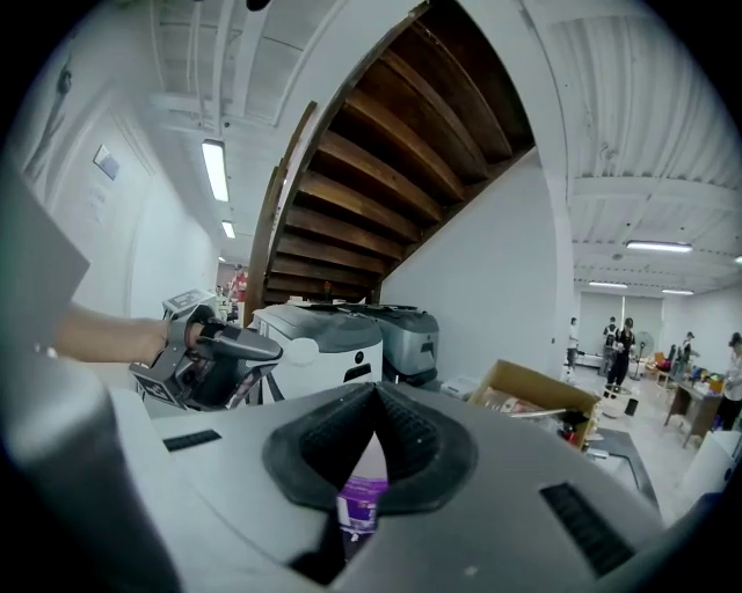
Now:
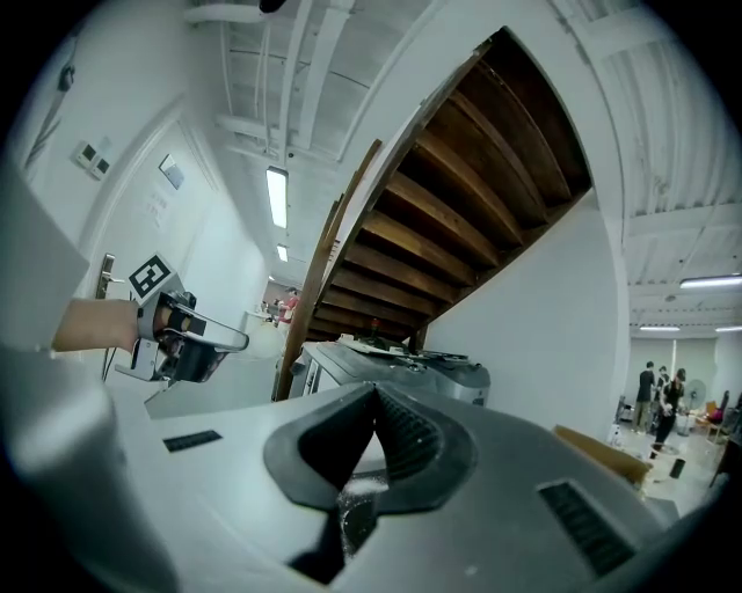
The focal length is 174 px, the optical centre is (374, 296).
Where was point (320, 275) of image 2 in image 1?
[266, 244]
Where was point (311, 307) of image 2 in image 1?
[261, 278]
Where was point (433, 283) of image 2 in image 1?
[379, 241]
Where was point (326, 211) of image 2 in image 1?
[267, 178]
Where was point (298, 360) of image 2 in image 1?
[250, 326]
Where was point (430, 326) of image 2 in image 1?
[383, 284]
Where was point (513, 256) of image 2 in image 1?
[454, 211]
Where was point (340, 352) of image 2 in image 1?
[285, 310]
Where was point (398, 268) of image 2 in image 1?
[342, 228]
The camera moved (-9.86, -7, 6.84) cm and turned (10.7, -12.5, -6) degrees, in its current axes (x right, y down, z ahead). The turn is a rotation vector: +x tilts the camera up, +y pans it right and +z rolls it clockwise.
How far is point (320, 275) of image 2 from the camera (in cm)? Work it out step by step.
Same point in image 1: (266, 244)
Lens distortion: too large to triangulate
Depth by eye ≈ 159.6 cm
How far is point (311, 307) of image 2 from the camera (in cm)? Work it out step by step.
Same point in image 1: (261, 278)
Lens distortion: too large to triangulate
Depth by eye ≈ 156.3 cm
